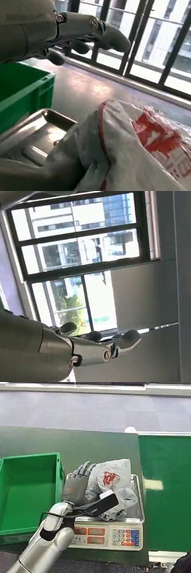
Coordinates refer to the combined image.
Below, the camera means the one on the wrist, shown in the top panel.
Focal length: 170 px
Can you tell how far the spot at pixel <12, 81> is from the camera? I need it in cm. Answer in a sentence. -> The spot at pixel <12, 81> appears at a camera distance of 47.3cm.
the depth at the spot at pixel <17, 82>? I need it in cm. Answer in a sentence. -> The z-distance from the camera to the spot at pixel <17, 82> is 47.2cm.
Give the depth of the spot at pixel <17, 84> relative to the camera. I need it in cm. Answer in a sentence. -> Looking through the camera, the spot at pixel <17, 84> is about 47.4cm away.
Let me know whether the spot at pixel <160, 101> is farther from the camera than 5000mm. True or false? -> false
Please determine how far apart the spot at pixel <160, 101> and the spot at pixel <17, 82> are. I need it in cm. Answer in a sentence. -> The 3D distance between the spot at pixel <160, 101> and the spot at pixel <17, 82> comes to 261.4cm.
